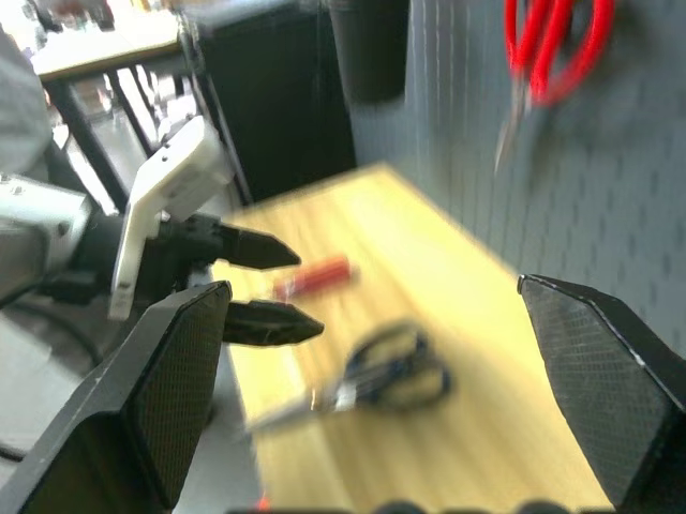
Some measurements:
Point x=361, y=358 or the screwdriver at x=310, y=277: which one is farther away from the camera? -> screwdriver at x=310, y=277
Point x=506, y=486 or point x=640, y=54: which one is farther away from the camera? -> point x=506, y=486
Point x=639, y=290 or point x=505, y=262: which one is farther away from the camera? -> point x=505, y=262
